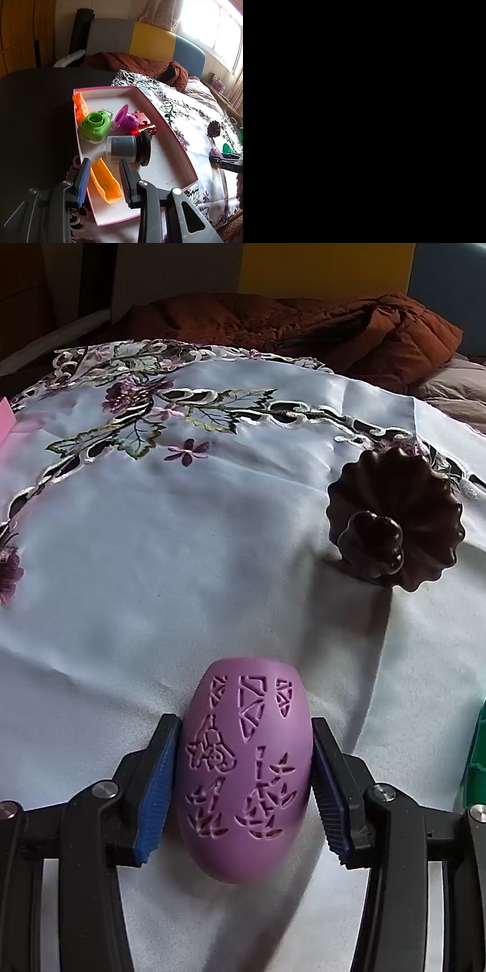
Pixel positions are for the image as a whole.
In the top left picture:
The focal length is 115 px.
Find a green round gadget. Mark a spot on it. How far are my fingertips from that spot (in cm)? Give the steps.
Where the fingertips would meet: pixel (104, 160), depth: about 13.1 cm
Green round gadget: pixel (94, 127), depth: about 19.3 cm
Ahead = object depth - fingertip depth = 19.3 - 13.1 = 6.2 cm
Right of the fingertips: about -1.7 cm
Down from the fingertips: about -4.0 cm
Straight-line distance = sqrt(ahead^2 + right^2 + down^2) = sqrt(6.2^2 + (-1.7)^2 + (-4.0)^2) = 7.6 cm
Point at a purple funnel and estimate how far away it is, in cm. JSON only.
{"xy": [126, 117], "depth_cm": 21.6}
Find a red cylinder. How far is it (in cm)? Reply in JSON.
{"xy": [152, 129], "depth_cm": 22.5}
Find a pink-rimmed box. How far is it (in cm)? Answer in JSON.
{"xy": [161, 131], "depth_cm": 24.3}
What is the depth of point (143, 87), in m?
0.389
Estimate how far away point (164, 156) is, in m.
0.207
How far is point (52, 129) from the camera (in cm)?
23.3
